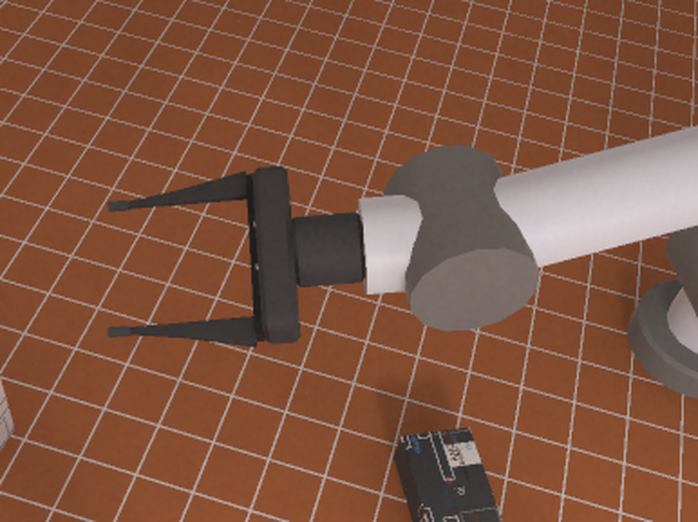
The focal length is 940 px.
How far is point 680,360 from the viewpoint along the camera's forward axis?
33.45 inches

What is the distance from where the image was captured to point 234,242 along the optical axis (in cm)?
91.7

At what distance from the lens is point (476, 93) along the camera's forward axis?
1121 millimetres

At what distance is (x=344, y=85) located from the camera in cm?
109.8

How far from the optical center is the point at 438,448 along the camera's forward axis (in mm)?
753

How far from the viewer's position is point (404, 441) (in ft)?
2.47

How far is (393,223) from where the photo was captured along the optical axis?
0.66 m

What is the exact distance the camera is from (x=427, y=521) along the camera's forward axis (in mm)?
710
